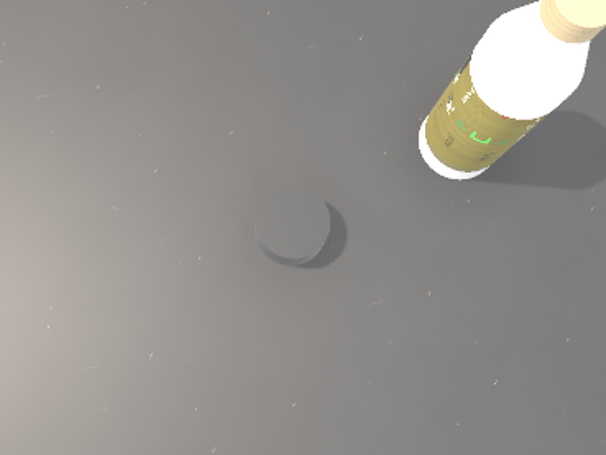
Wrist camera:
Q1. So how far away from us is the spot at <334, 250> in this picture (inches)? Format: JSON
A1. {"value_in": 16.6}

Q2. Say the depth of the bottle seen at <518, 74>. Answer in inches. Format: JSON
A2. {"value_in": 12.7}

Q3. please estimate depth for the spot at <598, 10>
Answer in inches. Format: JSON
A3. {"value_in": 11.4}

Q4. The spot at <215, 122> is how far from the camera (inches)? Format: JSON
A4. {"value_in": 17.1}

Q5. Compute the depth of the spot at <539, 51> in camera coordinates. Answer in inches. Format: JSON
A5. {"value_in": 12.2}

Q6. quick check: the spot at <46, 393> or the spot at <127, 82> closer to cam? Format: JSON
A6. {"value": "spot at <46, 393>"}

